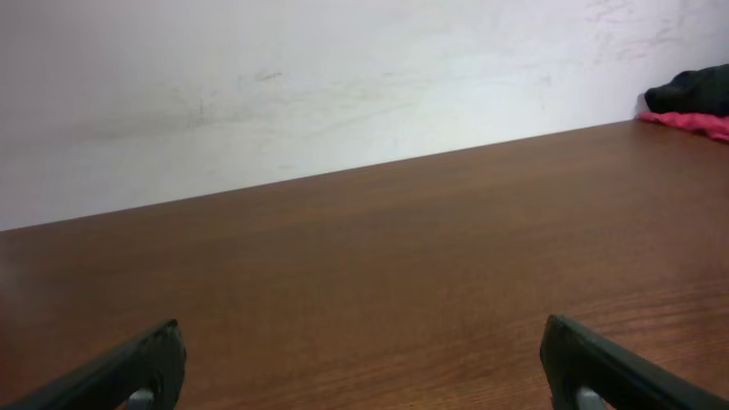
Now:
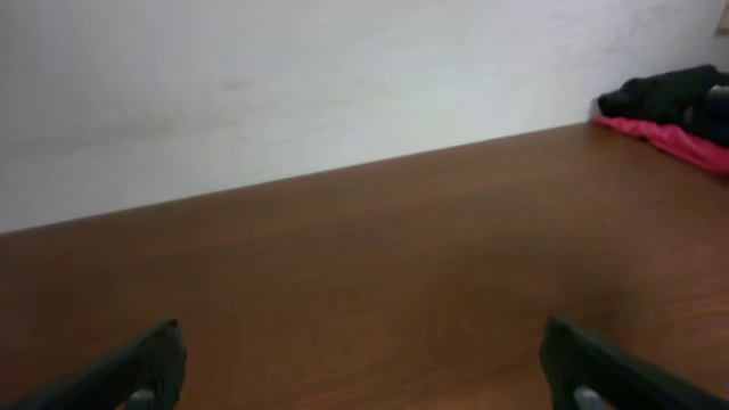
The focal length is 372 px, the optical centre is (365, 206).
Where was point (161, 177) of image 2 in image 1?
[190, 171]
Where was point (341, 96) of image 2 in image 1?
[369, 89]
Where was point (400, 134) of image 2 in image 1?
[430, 131]
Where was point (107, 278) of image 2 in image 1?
[129, 262]
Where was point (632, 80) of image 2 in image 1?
[684, 72]
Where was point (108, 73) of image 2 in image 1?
[145, 65]
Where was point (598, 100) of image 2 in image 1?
[645, 96]
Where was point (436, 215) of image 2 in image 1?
[469, 206]
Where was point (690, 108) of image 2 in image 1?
out of view
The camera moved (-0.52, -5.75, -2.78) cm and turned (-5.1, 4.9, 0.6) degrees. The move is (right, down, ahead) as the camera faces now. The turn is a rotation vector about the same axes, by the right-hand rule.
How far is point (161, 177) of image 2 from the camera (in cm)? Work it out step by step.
Match in image 1: (190, 171)
Lens distortion: small
With the camera's turn undone = (190, 171) rotated by (5.1, -4.9, -0.6) degrees = (146, 137)
Parallax in y = 137 - 177 = -40 px
Pixels from centre = 137 - 206 = -69 px
Depth = (focal length * move down - pixels from centre * move ahead) / parallax = (372 * (-5.75) - (-69) * (-2.78)) / (-40) = (-2139 - 191.82) / (-40) = -2330.82 / (-40) = 58.3 cm
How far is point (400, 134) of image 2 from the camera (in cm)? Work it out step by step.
Match in image 1: (430, 131)
Lens distortion: small
With the camera's turn undone = (430, 131) rotated by (5.1, -4.9, -0.6) degrees = (398, 96)
Parallax in y = 96 - 134 = -38 px
Pixels from centre = 96 - 206 = -110 px
Depth = (focal length * move down - pixels from centre * move ahead) / parallax = (372 * (-5.75) - (-110) * (-2.78)) / (-38) = (-2139 - 305.8) / (-38) = -2444.8 / (-38) = 64.3 cm
